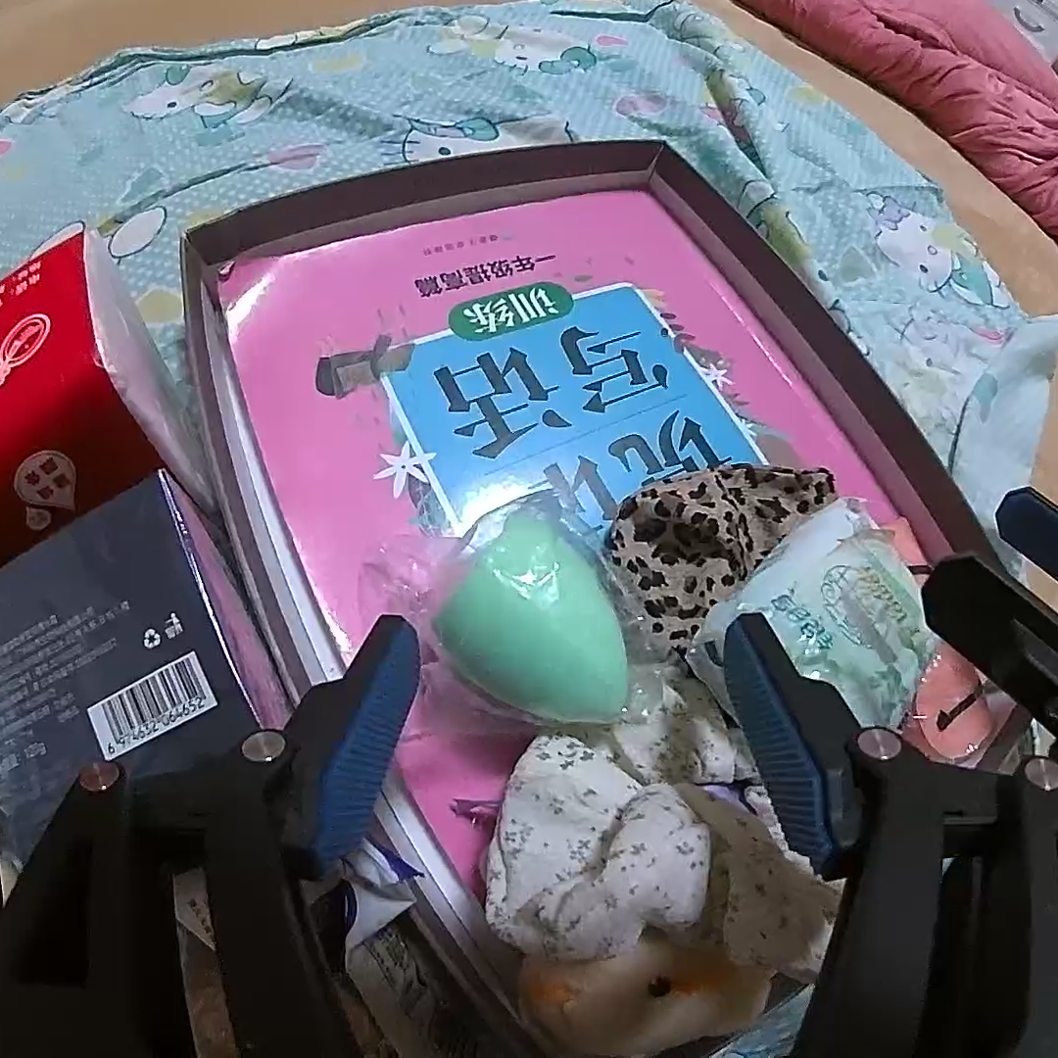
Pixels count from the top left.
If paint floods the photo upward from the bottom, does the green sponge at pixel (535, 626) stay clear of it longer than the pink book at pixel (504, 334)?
No.
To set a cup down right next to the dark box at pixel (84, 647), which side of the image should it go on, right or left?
Left.
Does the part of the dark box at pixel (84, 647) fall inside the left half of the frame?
Yes.
